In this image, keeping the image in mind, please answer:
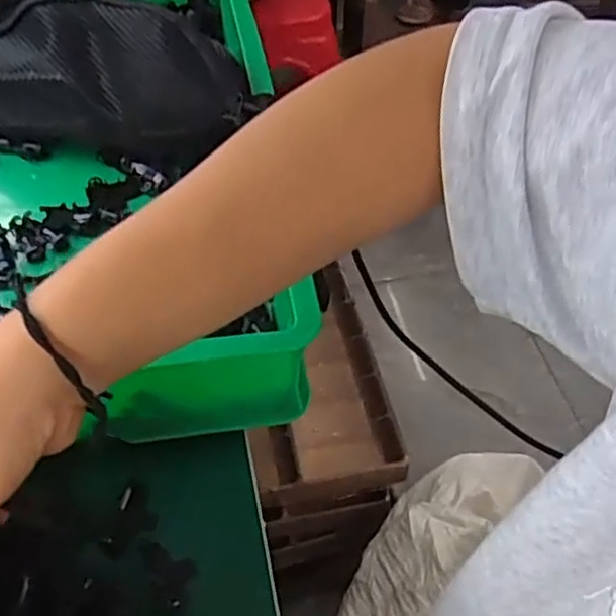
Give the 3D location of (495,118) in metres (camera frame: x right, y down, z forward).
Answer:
(0.073, -0.074, 0.273)

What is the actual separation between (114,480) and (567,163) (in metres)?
0.277

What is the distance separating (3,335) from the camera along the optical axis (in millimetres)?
239

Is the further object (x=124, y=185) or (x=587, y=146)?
(x=124, y=185)

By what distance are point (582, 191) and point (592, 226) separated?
16mm

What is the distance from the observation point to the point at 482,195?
0.291 m

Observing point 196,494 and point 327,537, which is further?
point 327,537

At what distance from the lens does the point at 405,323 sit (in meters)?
1.252

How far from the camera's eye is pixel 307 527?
96.6cm

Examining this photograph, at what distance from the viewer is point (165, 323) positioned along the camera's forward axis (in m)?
0.280

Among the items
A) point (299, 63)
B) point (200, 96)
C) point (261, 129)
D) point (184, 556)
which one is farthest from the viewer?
point (299, 63)

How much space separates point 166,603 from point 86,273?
0.178 meters

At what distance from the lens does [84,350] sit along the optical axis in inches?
9.81

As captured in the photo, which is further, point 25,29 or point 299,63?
point 299,63

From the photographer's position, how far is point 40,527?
354 mm

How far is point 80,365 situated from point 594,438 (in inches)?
7.70

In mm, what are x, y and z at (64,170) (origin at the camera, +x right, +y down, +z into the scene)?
(-192, -108, 566)

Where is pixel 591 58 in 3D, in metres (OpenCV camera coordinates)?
(0.104, -0.091, 0.255)

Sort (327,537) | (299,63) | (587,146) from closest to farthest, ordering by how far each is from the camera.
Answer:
(587,146)
(327,537)
(299,63)

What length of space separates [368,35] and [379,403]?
5.670 ft

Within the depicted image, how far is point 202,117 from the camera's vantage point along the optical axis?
0.492m

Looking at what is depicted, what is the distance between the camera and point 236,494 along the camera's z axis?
0.373 meters

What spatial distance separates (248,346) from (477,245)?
0.411 ft
